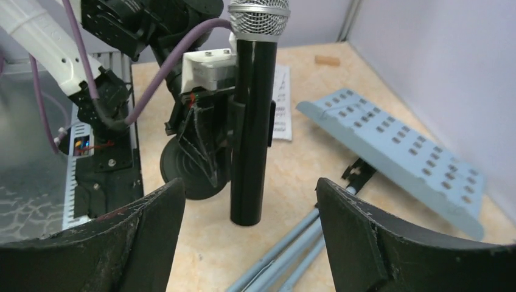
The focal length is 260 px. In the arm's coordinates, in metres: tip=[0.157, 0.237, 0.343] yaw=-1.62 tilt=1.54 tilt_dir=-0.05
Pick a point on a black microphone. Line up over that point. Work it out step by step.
Black microphone: pixel (258, 18)
Where the gripper would land: below the image
Gap right in the image: about 0.001 m
Gap up in the image: about 0.131 m
Image right, in the arm's axes = (cos(yaw), sin(yaw)) = (cos(-1.62), sin(-1.62)) = (-0.049, -0.999)
Image up, in the arm's axes = (-sin(yaw), cos(yaw)) = (0.999, -0.049)
Move = gap right * image right + gap up * image up = 0.001 * (-0.049, -0.999) + 0.131 * (0.999, -0.049) = (0.131, -0.007) m
New position = tip + move = (0.157, 0.237) + (0.131, -0.007) = (0.288, 0.230) m
Distance to move = sqrt(0.131^2 + (-0.007)^2) = 0.131 m
Already lined up (within 0.02 m)? 0.131 >= 0.02, so no
